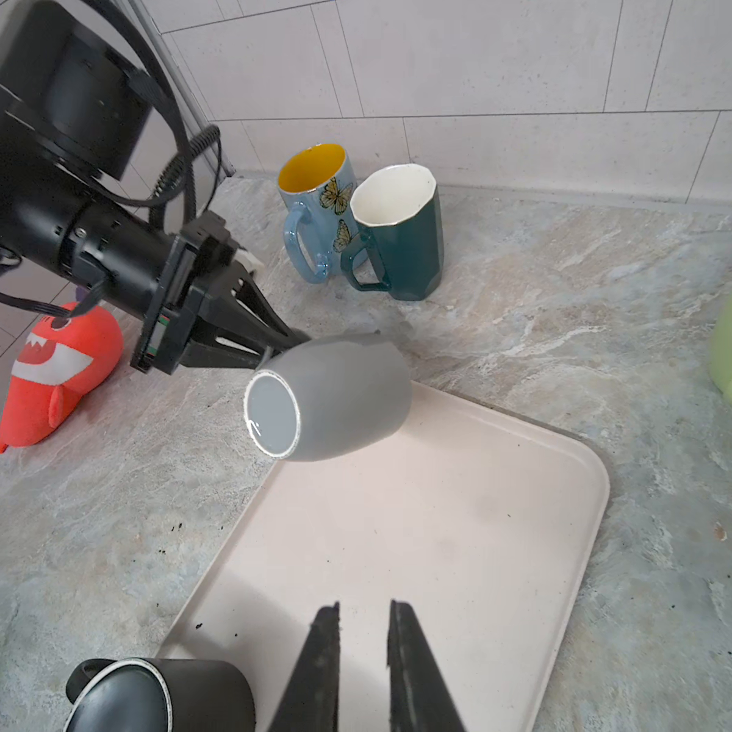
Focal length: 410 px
> Is the orange shark plush to the left or right of the blue butterfly mug at pixel 316,196 in the image?
left
> How does the orange shark plush compare with the pale grey mug at pixel 329,394 in distance from the camera? Answer farther or closer.
farther
> Toward the pale grey mug at pixel 329,394 in the image: is the blue butterfly mug at pixel 316,196 moved up or down?
down
> Taking the pale grey mug at pixel 329,394 as the fixed target, in which direction, right or left, must the orange shark plush travel within the frame?
right
> The blue butterfly mug at pixel 316,196 is the goal: which vertical direction on screen gets the orange shark plush there?
up
> The pale grey mug at pixel 329,394 is fixed in place. Closer to the camera or farther from it: which way does the blue butterfly mug at pixel 316,196 have to go to reach it?
closer
